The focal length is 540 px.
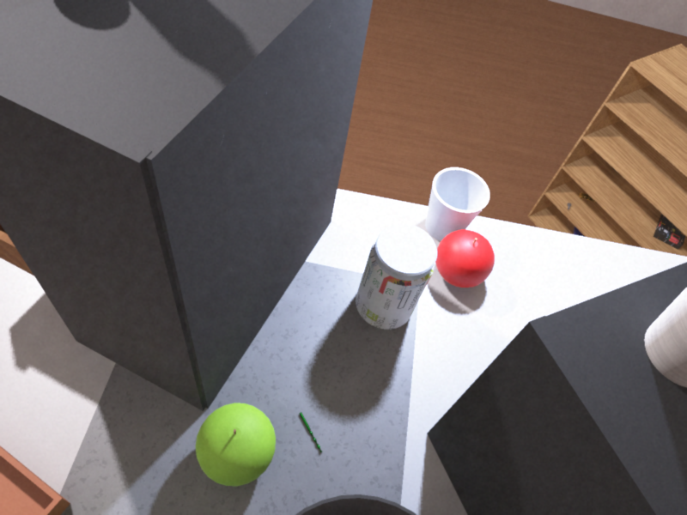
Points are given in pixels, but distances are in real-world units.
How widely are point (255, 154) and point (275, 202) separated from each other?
10.3 centimetres

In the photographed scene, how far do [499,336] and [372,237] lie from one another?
22.9 centimetres

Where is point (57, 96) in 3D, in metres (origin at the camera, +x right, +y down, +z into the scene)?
(-0.163, -0.091, 0.309)

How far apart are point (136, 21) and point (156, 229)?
138 millimetres

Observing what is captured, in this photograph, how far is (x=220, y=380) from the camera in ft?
2.069

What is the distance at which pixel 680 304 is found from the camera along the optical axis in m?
0.373

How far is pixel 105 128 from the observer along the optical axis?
0.300 metres

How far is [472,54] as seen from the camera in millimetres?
2599

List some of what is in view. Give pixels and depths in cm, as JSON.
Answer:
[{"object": "cup", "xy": [458, 196], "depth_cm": 82.0}, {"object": "jar", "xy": [395, 275], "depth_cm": 61.9}]

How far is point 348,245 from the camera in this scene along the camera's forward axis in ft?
2.608

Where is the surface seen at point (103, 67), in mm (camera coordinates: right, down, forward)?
(-144, -114, 327)

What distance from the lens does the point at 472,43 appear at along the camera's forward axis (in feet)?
8.693

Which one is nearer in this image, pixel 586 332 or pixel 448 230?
pixel 586 332

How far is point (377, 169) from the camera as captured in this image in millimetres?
2101

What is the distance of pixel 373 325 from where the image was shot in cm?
71.8

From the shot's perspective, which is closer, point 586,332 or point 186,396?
point 586,332

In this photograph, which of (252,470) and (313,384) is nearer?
(252,470)

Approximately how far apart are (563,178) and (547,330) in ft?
5.529
